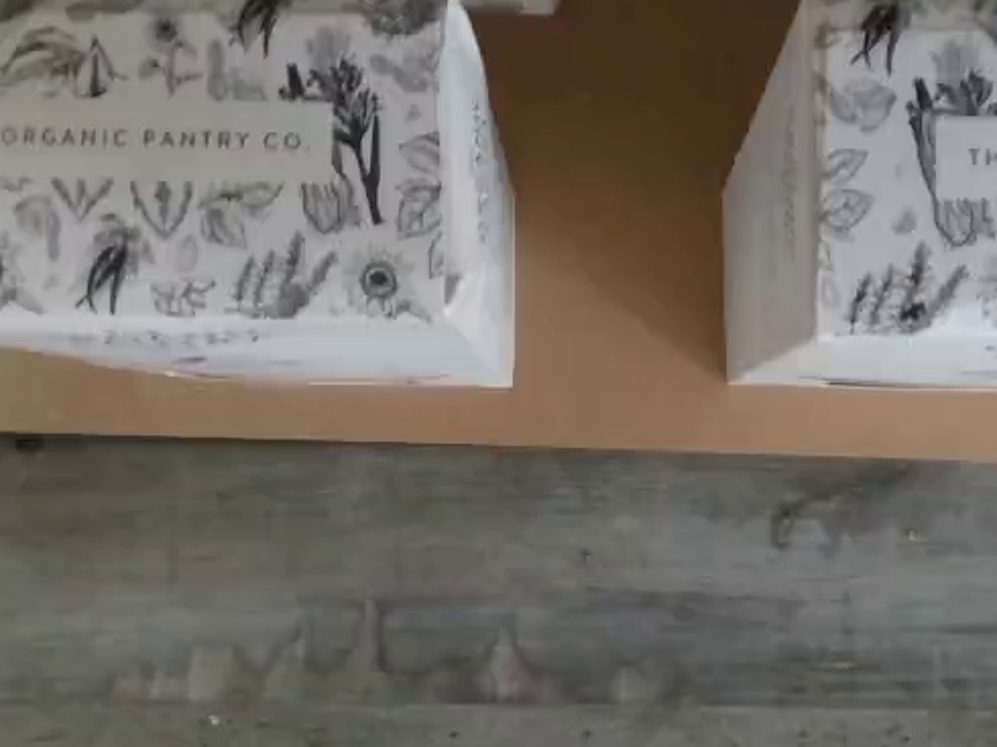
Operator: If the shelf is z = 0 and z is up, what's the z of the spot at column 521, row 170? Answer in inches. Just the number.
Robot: 0.0
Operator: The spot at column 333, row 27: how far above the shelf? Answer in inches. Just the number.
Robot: 7.4
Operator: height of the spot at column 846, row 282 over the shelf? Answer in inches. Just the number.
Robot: 7.2
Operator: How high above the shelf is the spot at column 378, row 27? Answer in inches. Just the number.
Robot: 7.4
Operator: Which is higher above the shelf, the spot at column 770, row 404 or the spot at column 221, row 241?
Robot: spot at column 221, row 241
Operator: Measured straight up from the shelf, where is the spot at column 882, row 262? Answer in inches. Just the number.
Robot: 7.2
